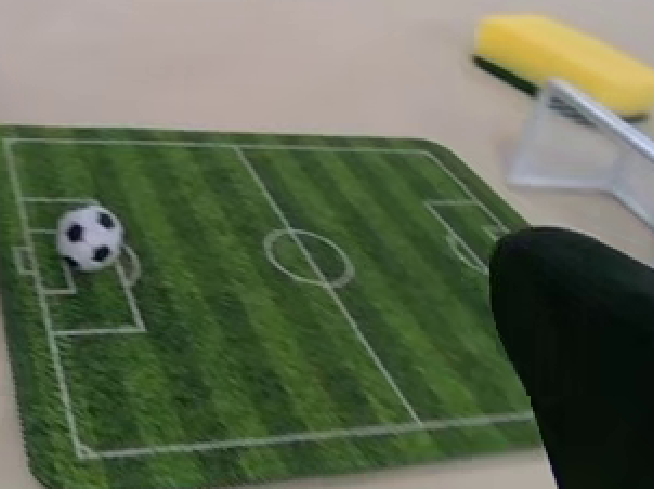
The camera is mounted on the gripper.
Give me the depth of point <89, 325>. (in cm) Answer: 26.7
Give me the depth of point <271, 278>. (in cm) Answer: 31.8
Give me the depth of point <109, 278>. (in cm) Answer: 29.1
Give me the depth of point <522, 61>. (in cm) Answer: 57.1
